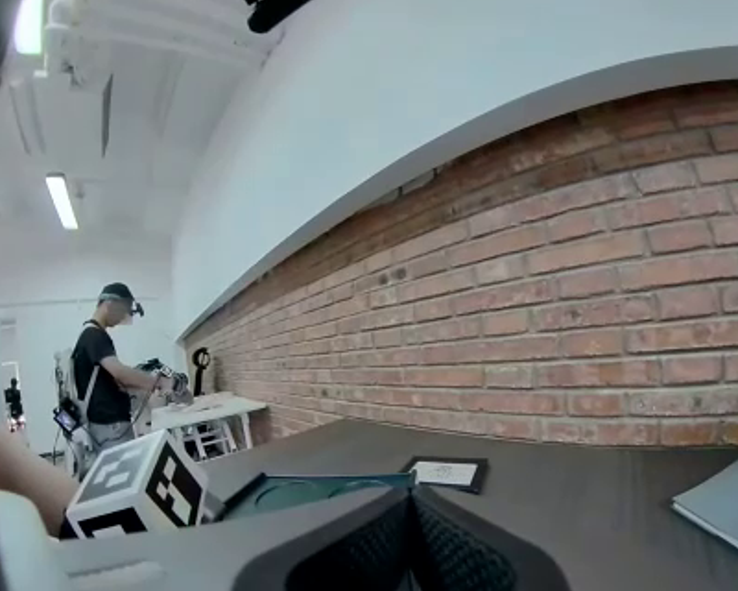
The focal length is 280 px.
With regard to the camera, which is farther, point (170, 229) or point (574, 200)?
point (170, 229)

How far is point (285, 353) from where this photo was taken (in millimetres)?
1312

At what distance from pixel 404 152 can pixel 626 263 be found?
1.687ft

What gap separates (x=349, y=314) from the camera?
951 mm

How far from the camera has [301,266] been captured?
1.204m

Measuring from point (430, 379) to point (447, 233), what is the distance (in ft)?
1.233

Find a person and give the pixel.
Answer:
(109, 364)

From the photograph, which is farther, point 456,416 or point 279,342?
point 279,342

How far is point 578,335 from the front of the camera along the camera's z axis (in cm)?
43.9

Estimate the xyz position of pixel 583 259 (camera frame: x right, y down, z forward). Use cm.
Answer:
(40.2, -8.5, 44.4)

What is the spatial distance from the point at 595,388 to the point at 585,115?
560 mm

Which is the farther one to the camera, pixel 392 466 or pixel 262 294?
pixel 262 294

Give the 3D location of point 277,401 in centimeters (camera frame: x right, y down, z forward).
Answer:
(-49.4, 54.1, 138.6)

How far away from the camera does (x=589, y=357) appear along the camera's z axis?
1.373ft

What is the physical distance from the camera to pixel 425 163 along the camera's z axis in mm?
647

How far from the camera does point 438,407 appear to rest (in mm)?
665

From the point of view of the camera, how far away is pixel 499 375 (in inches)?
21.74

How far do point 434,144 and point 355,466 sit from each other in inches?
28.15
